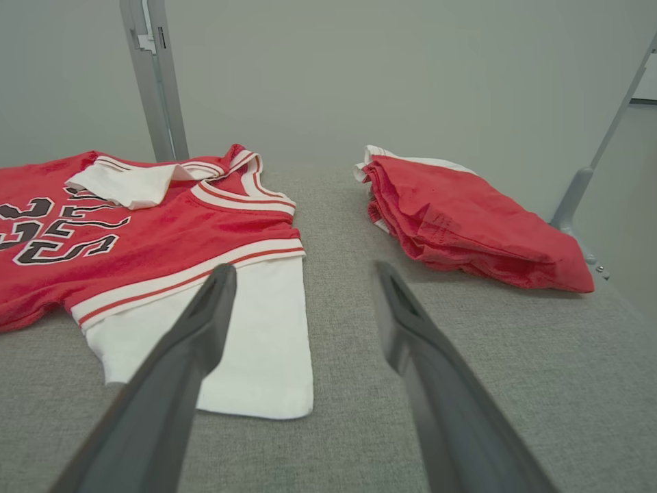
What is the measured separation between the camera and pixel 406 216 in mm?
276

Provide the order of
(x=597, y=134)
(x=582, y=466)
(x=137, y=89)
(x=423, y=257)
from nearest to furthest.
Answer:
(x=582, y=466)
(x=423, y=257)
(x=137, y=89)
(x=597, y=134)

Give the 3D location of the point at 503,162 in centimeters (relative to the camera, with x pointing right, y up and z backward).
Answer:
(42.0, 20.3, -86.1)

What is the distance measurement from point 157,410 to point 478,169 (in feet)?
3.02

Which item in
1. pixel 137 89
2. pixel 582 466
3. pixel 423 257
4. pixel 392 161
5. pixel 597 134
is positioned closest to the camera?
pixel 582 466

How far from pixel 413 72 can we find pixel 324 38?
0.645ft

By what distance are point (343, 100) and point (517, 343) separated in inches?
24.19

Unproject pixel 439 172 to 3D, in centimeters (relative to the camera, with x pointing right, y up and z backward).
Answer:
(11.3, 7.6, -36.4)

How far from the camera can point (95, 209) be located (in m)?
0.29

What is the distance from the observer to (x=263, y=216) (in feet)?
0.97

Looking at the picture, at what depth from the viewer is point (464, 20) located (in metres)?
0.66

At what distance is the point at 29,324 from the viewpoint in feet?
0.63

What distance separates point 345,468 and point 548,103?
0.88 m

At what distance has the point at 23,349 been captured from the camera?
18.1 cm

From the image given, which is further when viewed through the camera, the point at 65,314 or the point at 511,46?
the point at 511,46

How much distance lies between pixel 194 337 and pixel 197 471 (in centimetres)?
12.1

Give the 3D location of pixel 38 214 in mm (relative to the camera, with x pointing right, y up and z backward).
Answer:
(-273, 30, -285)

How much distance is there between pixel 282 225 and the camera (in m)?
0.30

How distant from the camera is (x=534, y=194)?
0.93 meters

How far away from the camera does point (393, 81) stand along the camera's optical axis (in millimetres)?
709

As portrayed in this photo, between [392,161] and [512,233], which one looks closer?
[512,233]

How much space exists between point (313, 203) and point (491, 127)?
628mm

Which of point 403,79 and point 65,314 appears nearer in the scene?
point 65,314
